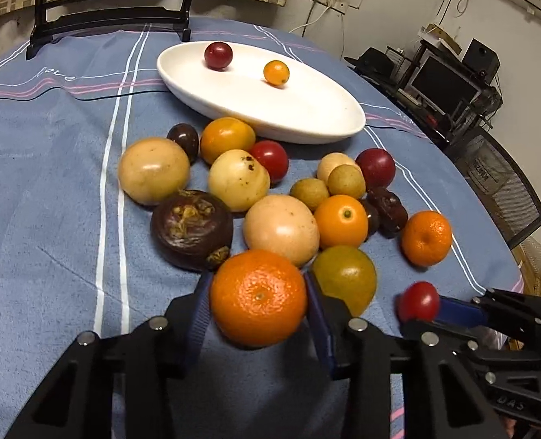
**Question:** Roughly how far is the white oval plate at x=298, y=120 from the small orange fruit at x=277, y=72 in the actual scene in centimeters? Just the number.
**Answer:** 8.9

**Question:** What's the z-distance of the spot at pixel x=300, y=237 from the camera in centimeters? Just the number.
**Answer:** 12.9

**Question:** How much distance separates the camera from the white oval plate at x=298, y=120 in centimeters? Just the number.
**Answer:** 25.9

